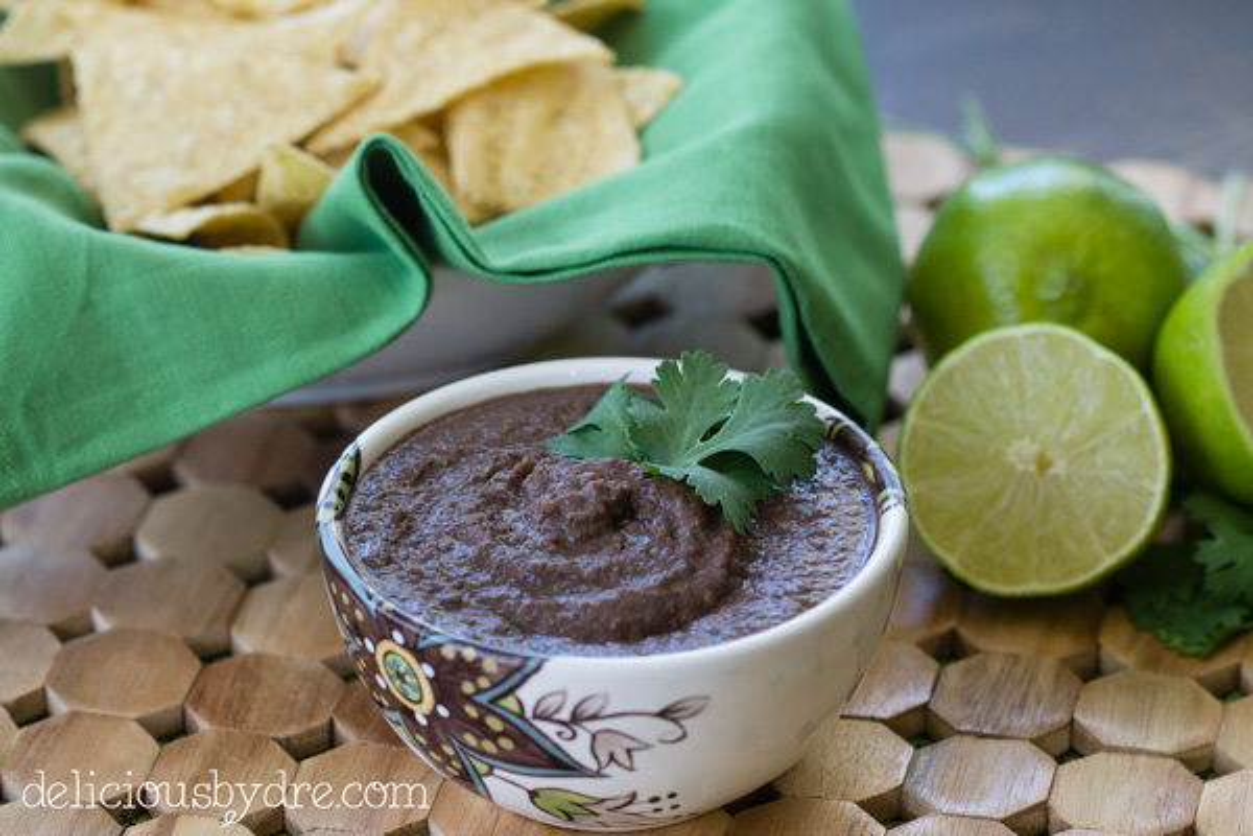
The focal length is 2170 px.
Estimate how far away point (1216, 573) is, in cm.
42.3
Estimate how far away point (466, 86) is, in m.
0.477
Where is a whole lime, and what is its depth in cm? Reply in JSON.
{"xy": [1047, 258], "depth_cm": 45.7}
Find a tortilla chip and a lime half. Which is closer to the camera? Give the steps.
Tortilla chip: pixel (195, 120), depth ≈ 47.4 cm
Lime half: pixel (1034, 460), depth ≈ 42.7 cm
Compare the depths: 42.7 < 47.4
Closer: lime half
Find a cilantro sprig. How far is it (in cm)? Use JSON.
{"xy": [706, 433], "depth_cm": 38.2}
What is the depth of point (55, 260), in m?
0.411
